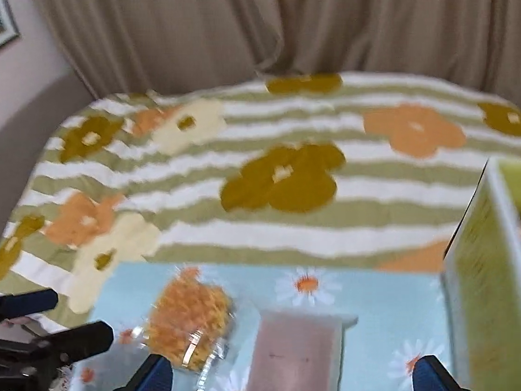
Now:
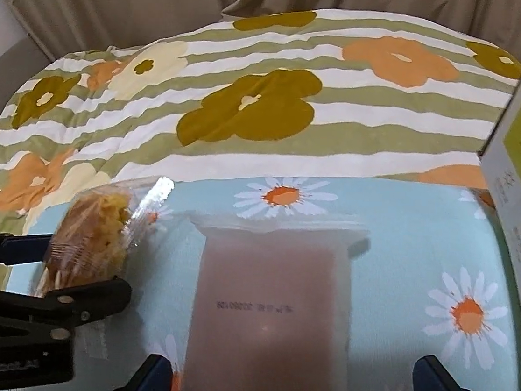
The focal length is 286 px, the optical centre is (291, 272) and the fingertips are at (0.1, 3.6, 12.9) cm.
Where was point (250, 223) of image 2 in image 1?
[287, 308]
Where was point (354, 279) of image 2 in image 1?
[346, 342]
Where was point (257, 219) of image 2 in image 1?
[291, 306]
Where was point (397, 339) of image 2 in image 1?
[369, 379]
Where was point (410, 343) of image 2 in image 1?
[377, 381]
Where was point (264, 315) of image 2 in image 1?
[293, 362]
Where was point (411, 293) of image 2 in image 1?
[382, 352]
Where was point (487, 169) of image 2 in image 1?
[446, 267]
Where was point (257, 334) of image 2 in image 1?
[289, 373]
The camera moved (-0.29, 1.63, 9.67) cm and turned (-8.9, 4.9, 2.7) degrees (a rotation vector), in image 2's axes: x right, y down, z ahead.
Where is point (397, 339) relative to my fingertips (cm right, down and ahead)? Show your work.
In image 1: (369, 379)
Lens distortion: too large to triangulate
Depth by eye ≈ 12.3 cm
Right of the camera ≈ 4.9 cm
Down from the camera ≈ 3.1 cm
Offset = (right, down, depth) − fingertips = (4.9, 3.1, 12.3) − (0.1, 3.6, 12.9) = (4.8, -0.5, -0.6) cm
If I closed now, would that point be between the fingertips? maybe
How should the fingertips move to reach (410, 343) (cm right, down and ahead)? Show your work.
In image 1: (377, 381)
Lens distortion: significant, but it mostly cancels in the depth
With the camera's turn undone = (377, 381) rotated by (8.9, -4.9, -2.7) degrees = (351, 328)
Disparity in x = 351 − 410 = -59 px
Pixels from centre = 351 − 291 = 60 px
Depth = (focal length × move right − pixels from centre × move ahead) ÷ disparity = (286 × (-0.29) − 60 × 9.67) ÷ (-59) = (-82.94 − 580.2) ÷ (-59) = -663.14 ÷ (-59) = 11.2 cm
Right of the camera ≈ 5.1 cm
Down from the camera ≈ 3.0 cm
Offset = (right, down, depth) − fingertips = (5.1, 3.0, 11.2) − (0.1, 3.6, 12.9) = (5.0, -0.6, -1.7) cm
If I closed now, would that point be between the fingertips? maybe
